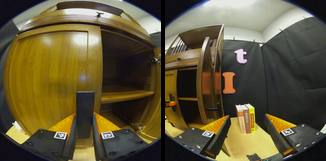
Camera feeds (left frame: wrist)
Looking at point (91, 53) and point (98, 116), the one further back is point (91, 53).
Looking at point (65, 107) and point (131, 54), the one further back is point (131, 54).
Straight-line distance, point (28, 66) to point (91, 53): 5.9 inches.
The scene depth at point (28, 66) is 5.2 inches.
The direct distance between point (72, 95) and point (65, 107) works out to 1.4 inches.
The actual distance between point (60, 99) and point (131, 54) is close to 17.6 inches.
